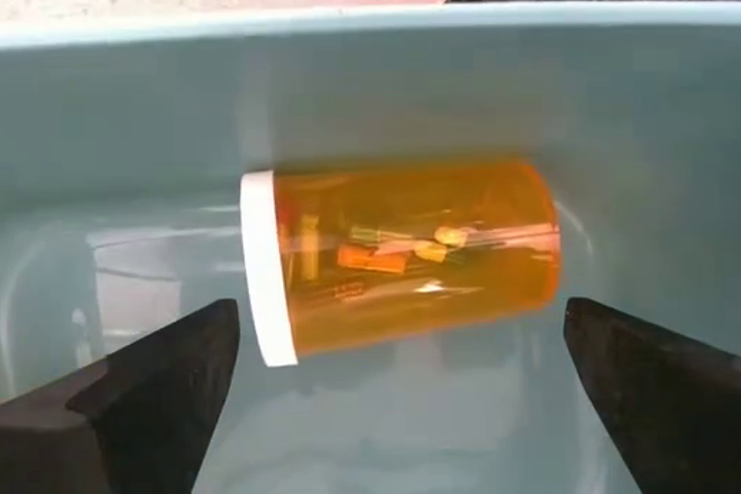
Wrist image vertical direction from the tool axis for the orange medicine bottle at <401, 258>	Up
